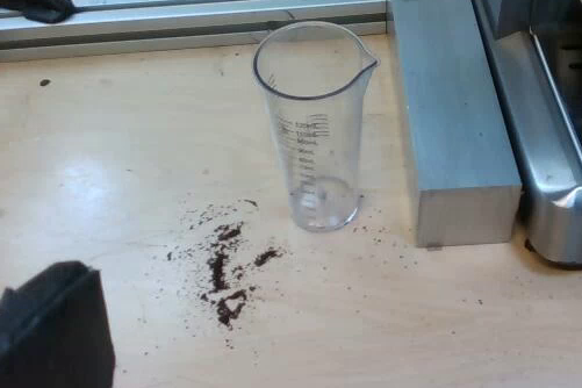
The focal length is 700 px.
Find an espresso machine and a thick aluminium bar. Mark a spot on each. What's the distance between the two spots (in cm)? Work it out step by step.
Espresso machine: at (558, 85), depth ~ 38.2 cm
Thick aluminium bar: at (447, 85), depth ~ 39.5 cm
Difference across the image ~ 5.7 cm
Depth difference = 39.5 - 38.2 = 1.3 cm
Total distance = sqrt(difference across the image**2 + depth difference**2) = sqrt(5.7**2 + 1.3**2) = 5.8 cm
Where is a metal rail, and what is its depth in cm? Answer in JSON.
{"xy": [185, 9], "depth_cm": 48.5}
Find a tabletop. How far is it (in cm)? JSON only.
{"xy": [94, 167], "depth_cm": 43.5}
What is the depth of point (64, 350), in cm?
10.1
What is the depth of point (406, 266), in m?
0.378
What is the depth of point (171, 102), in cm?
47.0
